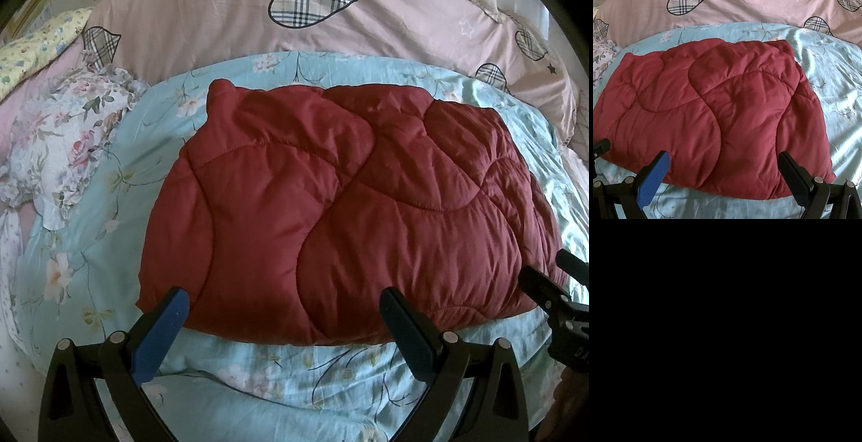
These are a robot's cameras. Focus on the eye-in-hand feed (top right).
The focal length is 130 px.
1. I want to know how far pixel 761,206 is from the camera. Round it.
I'd estimate 0.15 m.
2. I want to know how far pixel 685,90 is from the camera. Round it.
I'd estimate 0.18 m.
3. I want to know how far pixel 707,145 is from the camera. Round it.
I'd estimate 0.14 m.
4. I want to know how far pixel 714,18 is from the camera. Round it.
I'd estimate 0.46 m.
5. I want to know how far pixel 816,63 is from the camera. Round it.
I'd estimate 0.34 m.
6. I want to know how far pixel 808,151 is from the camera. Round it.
I'd estimate 0.13 m.
